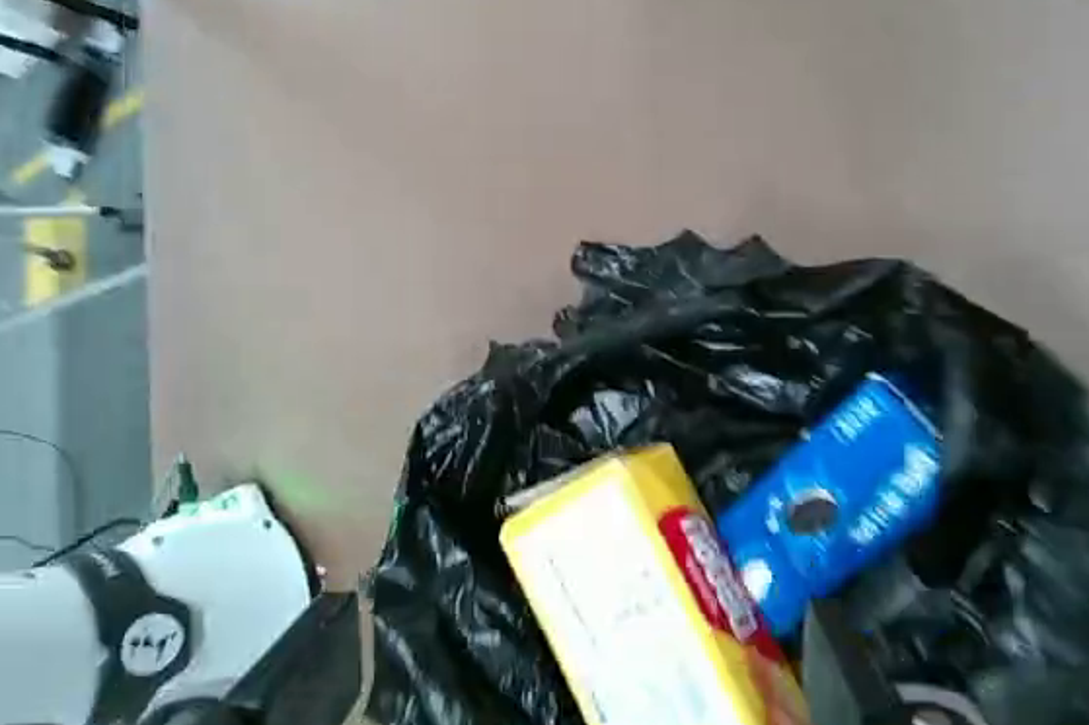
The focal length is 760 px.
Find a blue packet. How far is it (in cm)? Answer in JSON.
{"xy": [838, 496], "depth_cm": 30.7}
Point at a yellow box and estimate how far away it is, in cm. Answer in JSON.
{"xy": [651, 640], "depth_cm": 32.1}
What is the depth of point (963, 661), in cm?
25.5
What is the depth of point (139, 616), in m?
0.493
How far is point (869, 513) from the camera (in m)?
0.298
